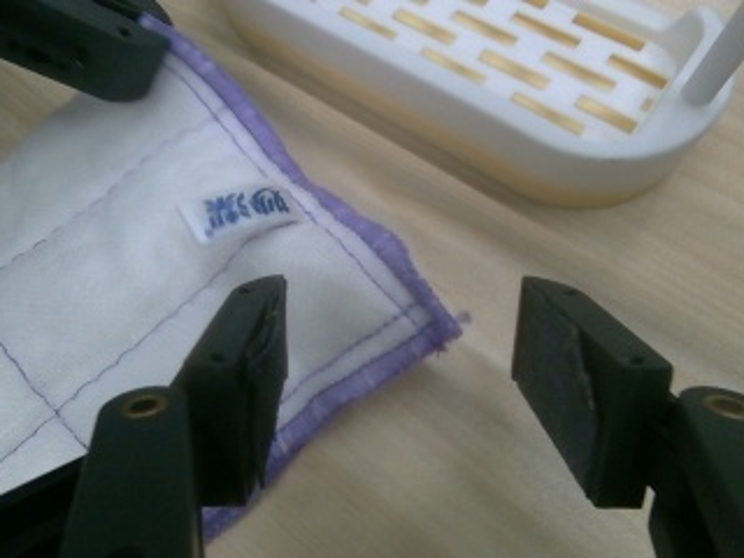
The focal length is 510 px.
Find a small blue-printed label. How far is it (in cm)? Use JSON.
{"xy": [252, 210], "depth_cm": 12.8}
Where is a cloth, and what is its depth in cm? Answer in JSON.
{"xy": [45, 294], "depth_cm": 13.9}
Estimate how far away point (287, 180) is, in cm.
13.7
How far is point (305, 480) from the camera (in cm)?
12.7
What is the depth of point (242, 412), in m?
0.070
